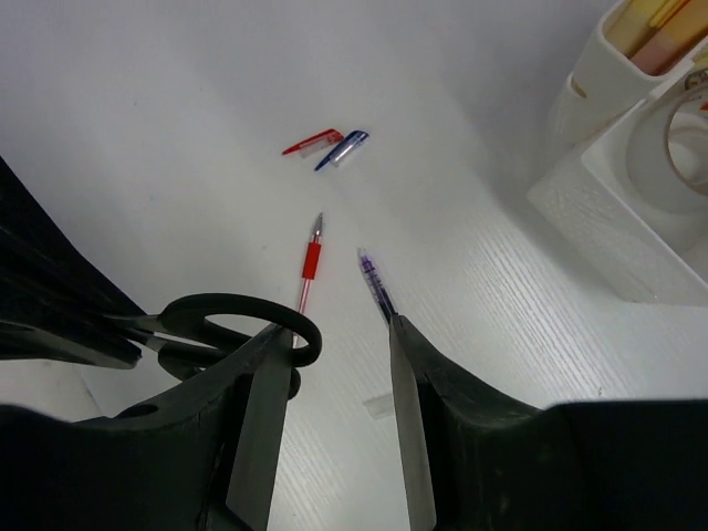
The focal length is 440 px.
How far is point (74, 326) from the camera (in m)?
0.133
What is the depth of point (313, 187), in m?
0.357
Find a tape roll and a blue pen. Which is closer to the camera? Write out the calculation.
Tape roll: at (667, 149), depth ≈ 29.5 cm
Blue pen: at (355, 138), depth ≈ 35.1 cm
Depths: 29.5 < 35.1
Closer to the camera: tape roll
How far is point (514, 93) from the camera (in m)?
0.349
